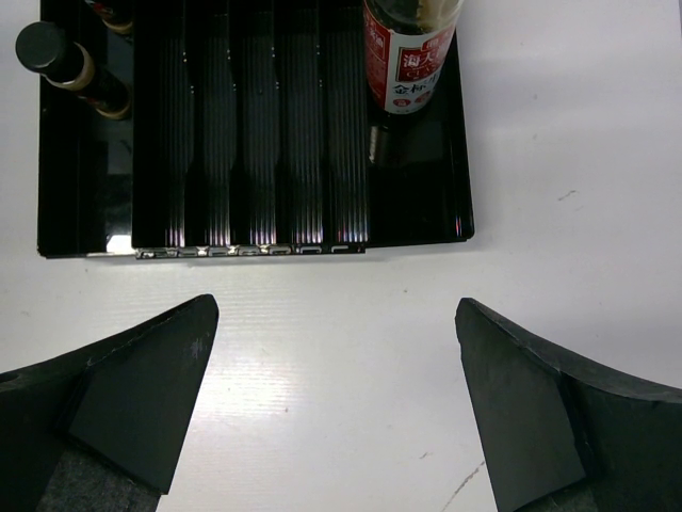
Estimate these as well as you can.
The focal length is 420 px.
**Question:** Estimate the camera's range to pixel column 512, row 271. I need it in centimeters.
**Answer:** 40.4 cm.

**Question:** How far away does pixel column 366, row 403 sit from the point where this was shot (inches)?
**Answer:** 15.9 in.

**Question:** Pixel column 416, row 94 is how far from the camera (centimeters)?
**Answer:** 34.9 cm.

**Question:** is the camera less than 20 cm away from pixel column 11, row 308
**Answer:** No.

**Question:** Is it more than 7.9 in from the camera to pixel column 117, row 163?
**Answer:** Yes.

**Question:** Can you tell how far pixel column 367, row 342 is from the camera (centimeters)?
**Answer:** 40.6 cm.

